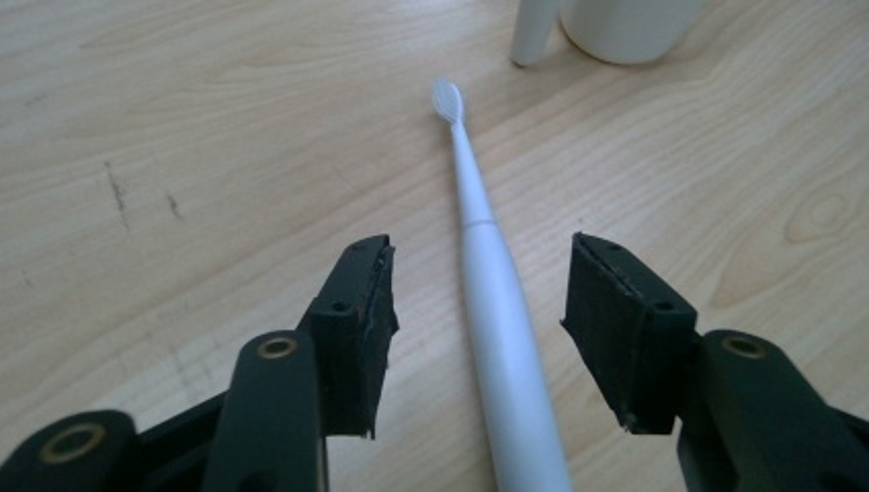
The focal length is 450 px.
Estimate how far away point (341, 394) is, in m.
0.076
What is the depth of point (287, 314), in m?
0.183
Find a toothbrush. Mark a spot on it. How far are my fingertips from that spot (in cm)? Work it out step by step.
Where the fingertips would meet: at (475, 271), depth ≈ 11.2 cm
Toothbrush: at (517, 404), depth ≈ 15.6 cm
Ahead = object depth − fingertip depth = 15.6 − 11.2 = 4.4 cm
Right of the fingertips ≈ 1.9 cm
Down from the fingertips ≈ 5.0 cm
Total distance = √(ahead² + right² + down²) = √(4.4² + 1.9² + 5.0²) = 6.9 cm
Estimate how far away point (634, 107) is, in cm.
23.8
